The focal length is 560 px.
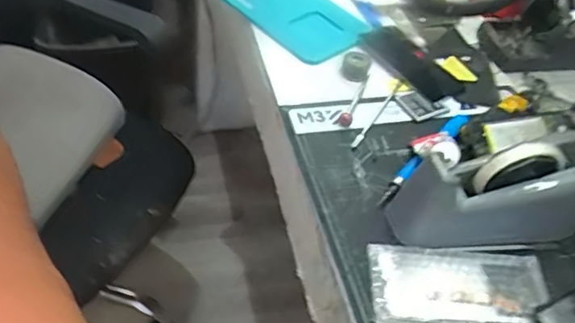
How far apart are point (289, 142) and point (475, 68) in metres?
0.31

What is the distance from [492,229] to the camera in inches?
25.27

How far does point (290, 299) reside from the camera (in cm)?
138.3

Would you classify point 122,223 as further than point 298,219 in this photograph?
Yes

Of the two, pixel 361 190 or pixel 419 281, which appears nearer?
pixel 419 281

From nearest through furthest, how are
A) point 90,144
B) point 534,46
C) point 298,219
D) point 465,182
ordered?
point 465,182 → point 298,219 → point 534,46 → point 90,144

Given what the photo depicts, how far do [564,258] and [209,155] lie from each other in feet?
3.86

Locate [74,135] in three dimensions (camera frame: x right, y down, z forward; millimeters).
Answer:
(-378, -46, 948)

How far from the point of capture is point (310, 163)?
66.8 cm

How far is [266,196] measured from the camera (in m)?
1.59

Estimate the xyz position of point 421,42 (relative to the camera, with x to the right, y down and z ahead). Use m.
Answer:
(0.198, -0.179, 0.856)

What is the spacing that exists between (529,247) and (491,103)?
21.5 cm

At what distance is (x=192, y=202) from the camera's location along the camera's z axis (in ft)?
5.40

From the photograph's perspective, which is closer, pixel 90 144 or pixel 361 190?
pixel 361 190

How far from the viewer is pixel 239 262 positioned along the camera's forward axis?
1.45 metres

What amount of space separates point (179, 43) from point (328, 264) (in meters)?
1.17

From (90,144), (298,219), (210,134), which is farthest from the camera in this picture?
(210,134)

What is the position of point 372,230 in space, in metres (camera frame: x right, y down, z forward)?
(0.091, 0.075, 0.620)

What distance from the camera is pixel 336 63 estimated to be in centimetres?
77.6

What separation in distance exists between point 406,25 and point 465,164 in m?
0.32

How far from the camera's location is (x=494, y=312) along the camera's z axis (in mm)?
569

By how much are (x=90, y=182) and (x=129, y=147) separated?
0.10 m

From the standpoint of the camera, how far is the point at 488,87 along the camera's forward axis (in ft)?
2.65
